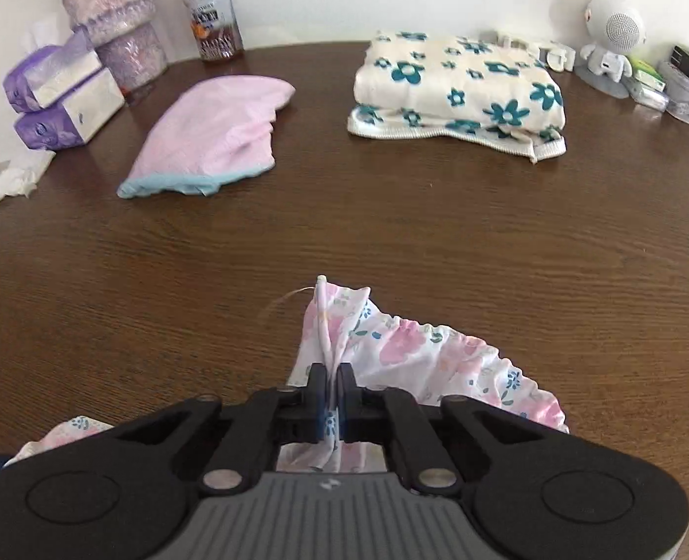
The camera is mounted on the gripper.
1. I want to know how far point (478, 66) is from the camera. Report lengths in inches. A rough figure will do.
10 in
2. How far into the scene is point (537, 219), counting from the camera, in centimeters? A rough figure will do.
22 cm
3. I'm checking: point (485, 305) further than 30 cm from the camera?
no
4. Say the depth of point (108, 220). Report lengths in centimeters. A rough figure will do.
26 cm
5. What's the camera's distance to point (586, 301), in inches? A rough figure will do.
7 in
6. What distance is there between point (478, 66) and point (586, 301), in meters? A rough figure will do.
0.20 m
